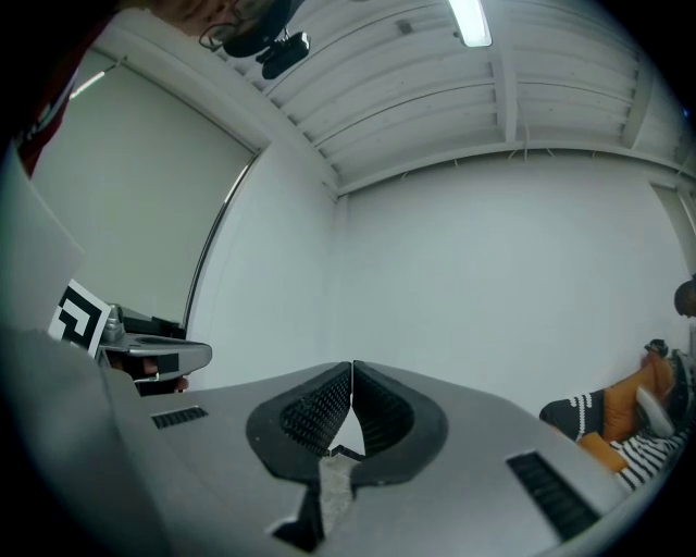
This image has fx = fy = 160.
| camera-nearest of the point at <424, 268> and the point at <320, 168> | The point at <424, 268>. |
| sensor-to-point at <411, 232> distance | 1.38 meters. |
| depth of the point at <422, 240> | 1.31 meters. |
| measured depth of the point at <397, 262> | 1.38 meters. |
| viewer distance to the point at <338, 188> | 1.83 meters. |
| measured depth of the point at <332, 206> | 1.90 meters. |
